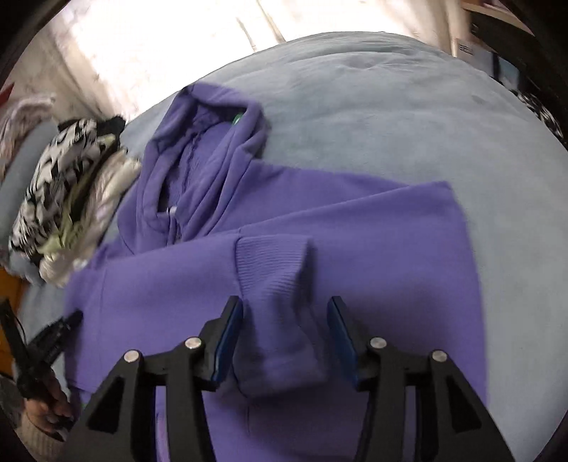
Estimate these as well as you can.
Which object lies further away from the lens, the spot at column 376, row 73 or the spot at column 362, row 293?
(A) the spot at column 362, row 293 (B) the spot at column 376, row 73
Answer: B
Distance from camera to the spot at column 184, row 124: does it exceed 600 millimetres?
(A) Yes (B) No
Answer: B
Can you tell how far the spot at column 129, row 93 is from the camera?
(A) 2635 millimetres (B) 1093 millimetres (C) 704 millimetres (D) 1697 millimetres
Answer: C
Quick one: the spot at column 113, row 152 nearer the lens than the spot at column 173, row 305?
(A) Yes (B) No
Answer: B
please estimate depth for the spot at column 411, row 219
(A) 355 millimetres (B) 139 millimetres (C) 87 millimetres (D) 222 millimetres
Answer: B
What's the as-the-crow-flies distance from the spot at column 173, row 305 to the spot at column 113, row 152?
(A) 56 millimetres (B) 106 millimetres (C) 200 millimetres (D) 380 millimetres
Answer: D
